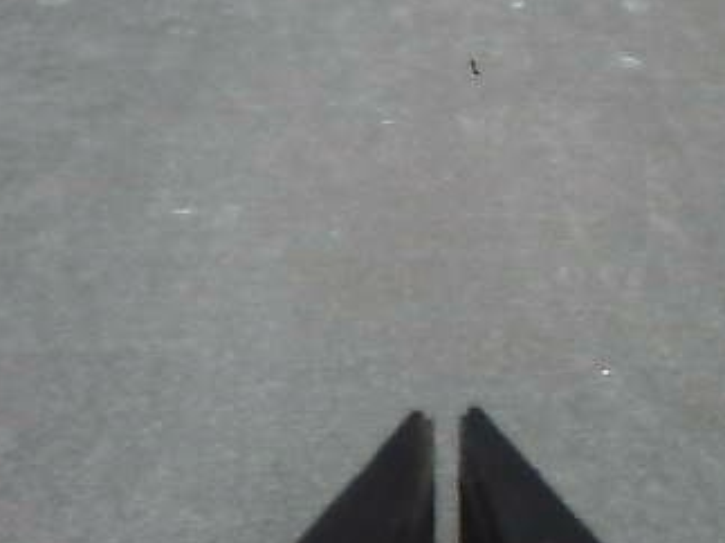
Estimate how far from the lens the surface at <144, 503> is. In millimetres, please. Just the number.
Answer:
270
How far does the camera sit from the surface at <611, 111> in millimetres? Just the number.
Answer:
438
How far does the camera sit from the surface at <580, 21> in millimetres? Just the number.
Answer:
517
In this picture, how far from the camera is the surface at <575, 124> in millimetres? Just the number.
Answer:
429
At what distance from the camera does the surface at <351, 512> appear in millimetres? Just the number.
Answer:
98
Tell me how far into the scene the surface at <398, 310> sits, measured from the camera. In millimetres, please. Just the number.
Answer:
330
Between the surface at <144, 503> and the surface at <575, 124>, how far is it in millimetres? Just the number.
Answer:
248
